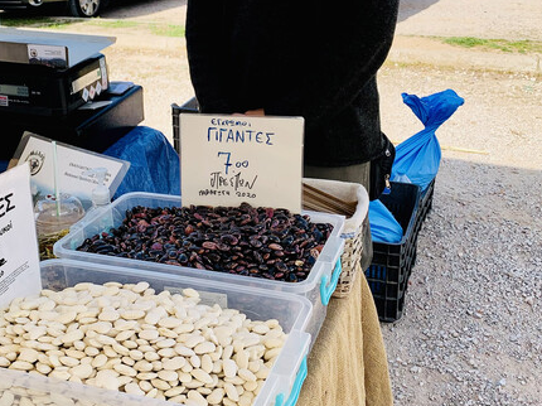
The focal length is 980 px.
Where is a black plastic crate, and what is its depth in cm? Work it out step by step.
Pixel: (397, 254)
Opposite edges: (382, 320), (409, 183)
Span in the image = sqrt((409 - 382)^2 + (320 - 183)^2) = 140 px
Real span: about 34.9 cm
Distance from the camera = focal length * real span / span in the image = 980 * 34.9 / 140 = 244.3 cm
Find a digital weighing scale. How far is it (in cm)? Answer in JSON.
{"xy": [37, 86], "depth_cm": 188.7}
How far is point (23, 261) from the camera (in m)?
1.170
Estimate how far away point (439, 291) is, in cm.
262.6
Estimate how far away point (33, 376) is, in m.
1.007
